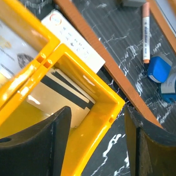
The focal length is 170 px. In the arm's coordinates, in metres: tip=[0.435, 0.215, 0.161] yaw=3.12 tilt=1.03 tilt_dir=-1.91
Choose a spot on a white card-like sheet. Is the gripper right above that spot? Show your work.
White card-like sheet: at (74, 41)
Spot straight below the gripper: (58, 106)
Gap right in the image ~ 0.014 m
Gap up in the image ~ 0.099 m
Image right, in the arm's axes = (cos(yaw), sin(yaw)) = (cos(3.12), sin(3.12)) = (-1.000, 0.022)
Image up, in the arm's axes = (-sin(yaw), cos(yaw)) = (-0.022, -1.000)
Move = gap right * image right + gap up * image up = 0.014 * (-1.000, 0.022) + 0.099 * (-0.022, -1.000) = (-0.016, -0.099) m
New position = tip + move = (0.435, 0.215) + (-0.016, -0.099) = (0.419, 0.116) m
Distance to move = sqrt((-0.016)**2 + (-0.099)**2) = 0.100 m
Lined up (within 0.02 m)? 0.100 >= 0.02, so no
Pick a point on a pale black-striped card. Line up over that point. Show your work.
Pale black-striped card: at (60, 91)
Spot straight below the gripper: (58, 106)
Gap right in the image ~ 0.001 m
Gap up in the image ~ 0.023 m
Image right, in the arm's axes = (cos(yaw), sin(yaw)) = (cos(3.12), sin(3.12)) = (-1.000, 0.022)
Image up, in the arm's axes = (-sin(yaw), cos(yaw)) = (-0.022, -1.000)
Move = gap right * image right + gap up * image up = 0.001 * (-1.000, 0.022) + 0.023 * (-0.022, -1.000) = (-0.002, -0.023) m
New position = tip + move = (0.435, 0.215) + (-0.002, -0.023) = (0.433, 0.192) m
Distance to move = sqrt((-0.002)**2 + (-0.023)**2) = 0.023 m
Already lined up (within 0.02 m)? 0.023 >= 0.02, so no
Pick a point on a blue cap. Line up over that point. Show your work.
Blue cap: at (158, 67)
Spot straight below the gripper: (58, 106)
Gap right in the image ~ 0.186 m
Gap up in the image ~ 0.074 m
Image right, in the arm's axes = (cos(yaw), sin(yaw)) = (cos(3.12), sin(3.12)) = (-1.000, 0.022)
Image up, in the arm's axes = (-sin(yaw), cos(yaw)) = (-0.022, -1.000)
Move = gap right * image right + gap up * image up = 0.186 * (-1.000, 0.022) + 0.074 * (-0.022, -1.000) = (-0.188, -0.070) m
New position = tip + move = (0.435, 0.215) + (-0.188, -0.070) = (0.247, 0.145) m
Distance to move = sqrt((-0.188)**2 + (-0.070)**2) = 0.201 m
Already lined up (within 0.02 m)? 0.201 >= 0.02, so no
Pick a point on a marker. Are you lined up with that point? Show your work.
Marker: at (145, 31)
Spot straight below the gripper: (58, 106)
Gap right in the image ~ 0.163 m
Gap up in the image ~ 0.148 m
Image right, in the arm's axes = (cos(yaw), sin(yaw)) = (cos(3.12), sin(3.12)) = (-1.000, 0.022)
Image up, in the arm's axes = (-sin(yaw), cos(yaw)) = (-0.022, -1.000)
Move = gap right * image right + gap up * image up = 0.163 * (-1.000, 0.022) + 0.148 * (-0.022, -1.000) = (-0.166, -0.144) m
New position = tip + move = (0.435, 0.215) + (-0.166, -0.144) = (0.269, 0.071) m
Distance to move = sqrt((-0.166)**2 + (-0.144)**2) = 0.220 m
Lined up (within 0.02 m)? 0.220 >= 0.02, so no
